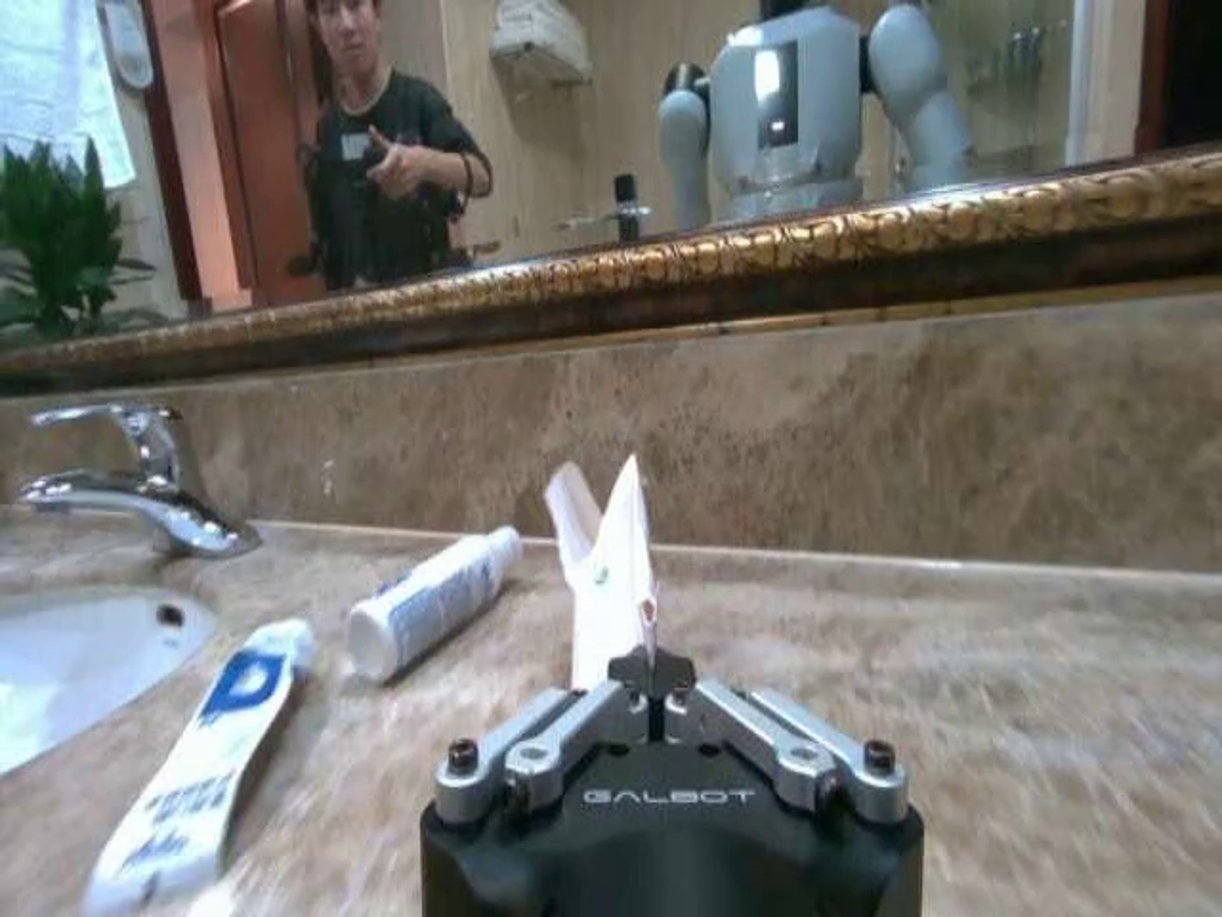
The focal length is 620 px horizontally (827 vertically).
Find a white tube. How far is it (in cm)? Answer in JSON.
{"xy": [401, 621], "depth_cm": 36.7}
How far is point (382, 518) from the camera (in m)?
0.627
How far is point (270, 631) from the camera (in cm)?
36.6
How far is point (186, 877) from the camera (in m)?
0.247
